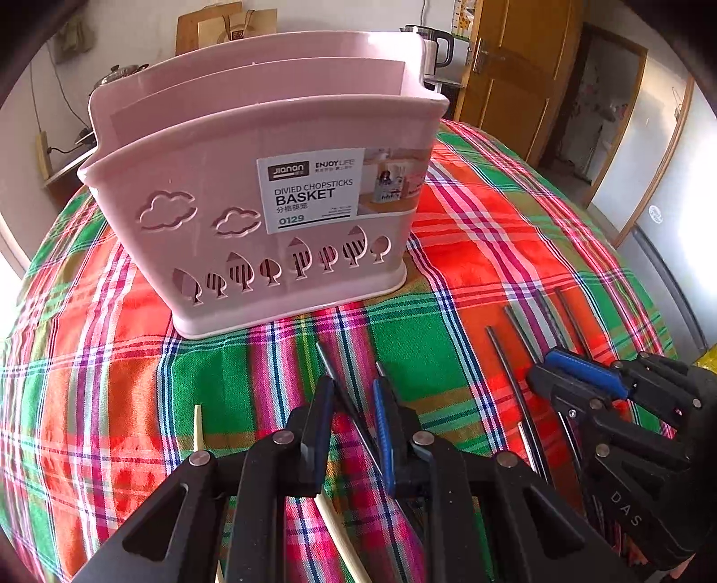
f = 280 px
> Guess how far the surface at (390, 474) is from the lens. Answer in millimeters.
67 millimeters
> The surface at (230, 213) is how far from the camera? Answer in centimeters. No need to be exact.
9 centimeters
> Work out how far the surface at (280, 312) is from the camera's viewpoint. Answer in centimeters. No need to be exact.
15 centimeters
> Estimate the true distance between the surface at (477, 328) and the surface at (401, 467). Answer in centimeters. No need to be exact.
11 centimeters
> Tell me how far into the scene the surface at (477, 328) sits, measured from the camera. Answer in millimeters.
150 millimeters
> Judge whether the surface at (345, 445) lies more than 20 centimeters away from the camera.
No
